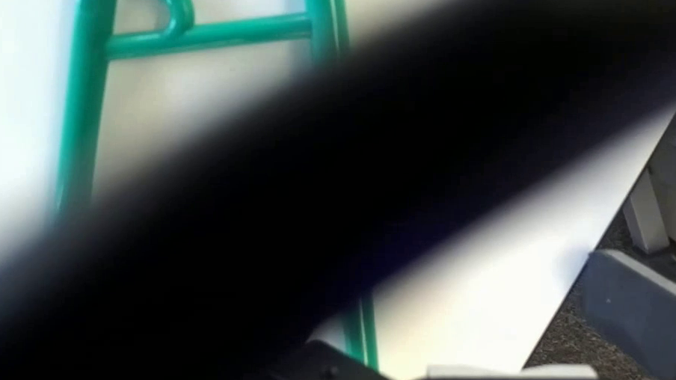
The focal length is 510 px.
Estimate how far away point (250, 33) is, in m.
0.122
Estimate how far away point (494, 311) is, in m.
0.149
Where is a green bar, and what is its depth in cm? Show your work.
Pixel: (287, 27)
Opposite edges: (106, 48), (309, 25)
Apparent size = √((309 − 106)² + (48 − 25)²) = 204 px
True size ≈ 4.9 cm
Depth = focal length × true size / apparent size = 510 × 4.9 / 204 = 12.2 cm
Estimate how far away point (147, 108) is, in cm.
12.9
